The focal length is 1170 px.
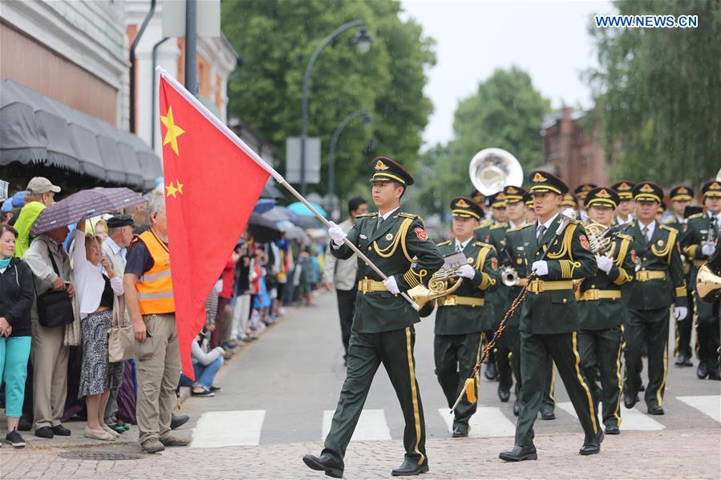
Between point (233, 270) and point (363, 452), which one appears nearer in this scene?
point (363, 452)

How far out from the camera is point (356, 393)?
8.12 meters

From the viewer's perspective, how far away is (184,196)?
8438 mm

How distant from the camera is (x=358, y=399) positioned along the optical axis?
8117mm

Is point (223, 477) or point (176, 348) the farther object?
point (176, 348)

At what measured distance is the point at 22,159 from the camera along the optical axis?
12484 mm

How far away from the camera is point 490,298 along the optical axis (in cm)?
1273

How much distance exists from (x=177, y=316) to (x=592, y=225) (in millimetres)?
4489

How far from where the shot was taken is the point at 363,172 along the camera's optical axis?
55969 mm

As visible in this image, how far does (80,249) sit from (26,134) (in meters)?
3.24

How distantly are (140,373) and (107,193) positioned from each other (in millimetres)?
1518

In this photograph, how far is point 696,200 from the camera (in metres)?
35.8

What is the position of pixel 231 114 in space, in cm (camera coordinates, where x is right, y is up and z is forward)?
(-549, 532, 4978)

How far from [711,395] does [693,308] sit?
3.41 meters

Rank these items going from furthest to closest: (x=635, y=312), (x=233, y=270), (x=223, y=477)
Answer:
(x=233, y=270) > (x=635, y=312) > (x=223, y=477)

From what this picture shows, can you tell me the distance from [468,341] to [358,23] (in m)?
24.2

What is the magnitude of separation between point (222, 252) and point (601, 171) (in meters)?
72.4

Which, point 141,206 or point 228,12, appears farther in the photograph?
point 228,12

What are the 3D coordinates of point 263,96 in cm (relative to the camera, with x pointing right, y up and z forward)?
(-407, 603, 4919)

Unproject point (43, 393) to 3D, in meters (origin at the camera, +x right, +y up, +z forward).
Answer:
(-2.66, -1.29, 9.84)

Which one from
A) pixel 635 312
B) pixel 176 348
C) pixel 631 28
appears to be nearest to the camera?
pixel 176 348

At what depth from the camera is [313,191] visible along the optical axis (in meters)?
57.5

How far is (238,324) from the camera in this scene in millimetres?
19609
